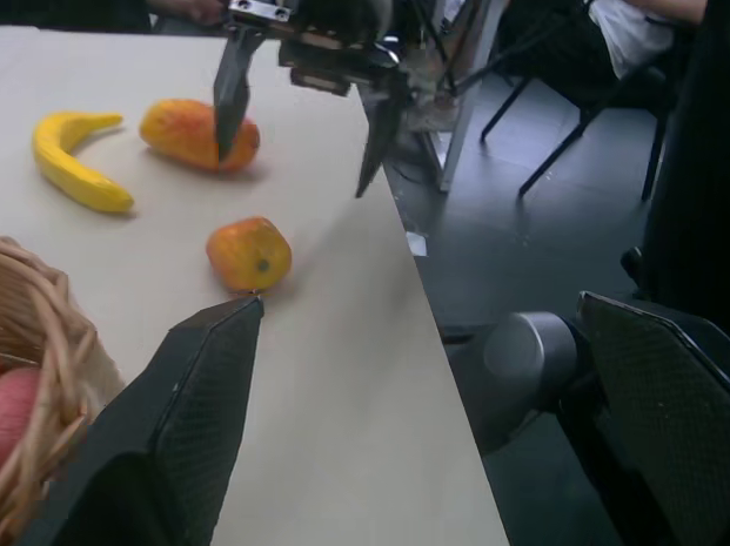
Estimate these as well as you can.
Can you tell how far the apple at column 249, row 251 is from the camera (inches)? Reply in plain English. Judging by eye, the apple at column 249, row 251 is 11.7 inches from the camera.
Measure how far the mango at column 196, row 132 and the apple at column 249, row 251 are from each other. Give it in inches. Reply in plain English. A straight line from the mango at column 196, row 132 to the apple at column 249, row 251 would be 6.4 inches long.
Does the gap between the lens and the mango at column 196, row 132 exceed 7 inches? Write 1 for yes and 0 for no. 1
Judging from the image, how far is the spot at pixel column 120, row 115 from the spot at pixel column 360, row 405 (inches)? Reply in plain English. The distance separating the spot at pixel column 120, row 115 and the spot at pixel column 360, row 405 is roughly 15.0 inches.
